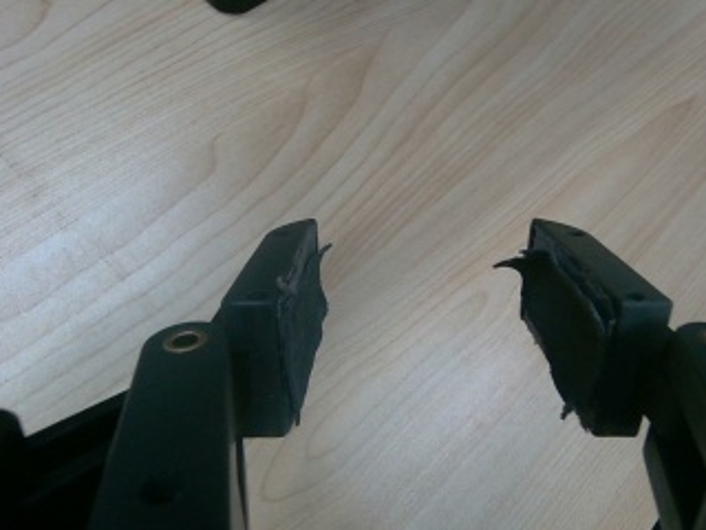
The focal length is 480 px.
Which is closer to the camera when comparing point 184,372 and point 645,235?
point 184,372

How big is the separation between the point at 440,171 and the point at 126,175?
141 millimetres

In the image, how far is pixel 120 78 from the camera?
22.1 centimetres

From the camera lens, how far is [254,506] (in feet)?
0.599

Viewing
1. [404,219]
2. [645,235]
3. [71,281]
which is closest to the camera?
[71,281]

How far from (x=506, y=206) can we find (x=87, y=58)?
0.674 ft

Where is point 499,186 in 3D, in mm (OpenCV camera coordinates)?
(74, -40, 237)

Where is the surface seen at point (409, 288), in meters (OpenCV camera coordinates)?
(0.026, 0.010, 0.216)

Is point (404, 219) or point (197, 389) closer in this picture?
point (197, 389)

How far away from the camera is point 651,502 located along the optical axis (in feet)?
0.677

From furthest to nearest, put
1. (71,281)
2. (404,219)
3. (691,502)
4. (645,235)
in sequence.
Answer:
(645,235) > (404,219) > (71,281) > (691,502)

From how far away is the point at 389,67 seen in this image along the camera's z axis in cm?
24.5

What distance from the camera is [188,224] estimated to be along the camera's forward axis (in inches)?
8.19

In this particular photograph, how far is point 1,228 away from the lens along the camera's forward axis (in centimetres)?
19.7

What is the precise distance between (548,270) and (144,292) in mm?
160

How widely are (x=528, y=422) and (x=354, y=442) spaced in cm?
7.9

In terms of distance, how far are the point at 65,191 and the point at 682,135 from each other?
322 mm

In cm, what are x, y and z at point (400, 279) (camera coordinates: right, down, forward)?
(2.2, 0.6, 21.6)

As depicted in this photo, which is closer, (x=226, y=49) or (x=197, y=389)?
(x=197, y=389)

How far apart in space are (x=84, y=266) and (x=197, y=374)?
0.502 ft

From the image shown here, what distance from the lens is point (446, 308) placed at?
0.216 metres

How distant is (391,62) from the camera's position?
0.246 metres

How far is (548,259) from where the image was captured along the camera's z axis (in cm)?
9.6
